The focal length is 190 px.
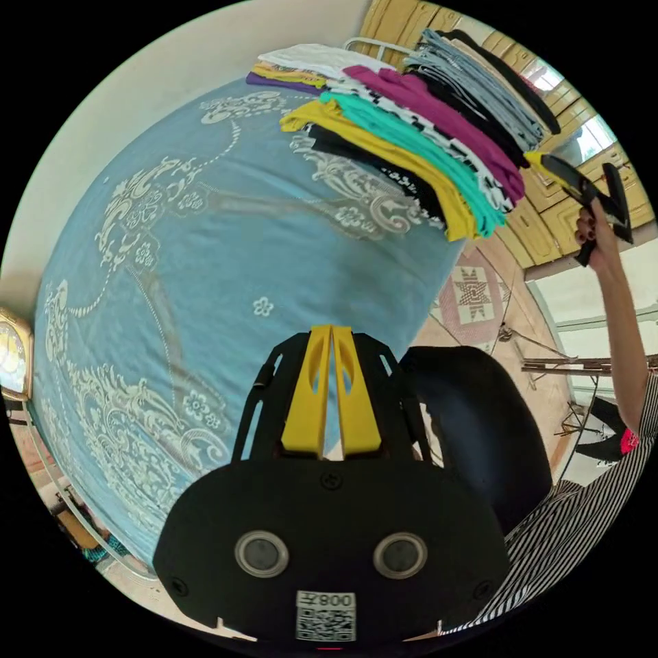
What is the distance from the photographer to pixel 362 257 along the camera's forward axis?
26.1cm

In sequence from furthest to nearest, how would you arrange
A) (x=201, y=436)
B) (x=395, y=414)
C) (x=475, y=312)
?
(x=475, y=312), (x=201, y=436), (x=395, y=414)

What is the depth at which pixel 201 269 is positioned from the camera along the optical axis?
23.4 cm

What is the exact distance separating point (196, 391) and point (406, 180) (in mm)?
478

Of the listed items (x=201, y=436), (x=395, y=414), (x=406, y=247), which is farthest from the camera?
(x=406, y=247)

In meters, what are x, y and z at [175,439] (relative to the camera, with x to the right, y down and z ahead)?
(-0.236, 0.160, 0.208)

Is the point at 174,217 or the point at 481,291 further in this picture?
the point at 481,291

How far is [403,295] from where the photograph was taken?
10.36 inches

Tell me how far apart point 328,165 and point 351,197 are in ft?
0.295

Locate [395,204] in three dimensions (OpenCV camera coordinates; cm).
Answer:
(11.2, -22.3, 27.6)

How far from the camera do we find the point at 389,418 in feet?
0.227

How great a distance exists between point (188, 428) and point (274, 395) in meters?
0.253

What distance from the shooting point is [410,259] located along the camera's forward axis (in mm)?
269

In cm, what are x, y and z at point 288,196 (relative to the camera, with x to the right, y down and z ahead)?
(-6.7, -22.1, 25.8)

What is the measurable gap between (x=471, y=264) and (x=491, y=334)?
0.469 m

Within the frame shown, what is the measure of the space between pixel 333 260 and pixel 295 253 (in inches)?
2.12

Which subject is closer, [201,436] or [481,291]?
[201,436]

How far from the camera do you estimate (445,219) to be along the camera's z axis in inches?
9.49

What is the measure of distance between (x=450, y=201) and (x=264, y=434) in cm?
35.7

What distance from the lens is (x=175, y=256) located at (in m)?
0.230

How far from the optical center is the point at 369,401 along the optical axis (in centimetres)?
7.6

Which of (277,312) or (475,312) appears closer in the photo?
(277,312)

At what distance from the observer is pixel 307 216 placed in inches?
10.16
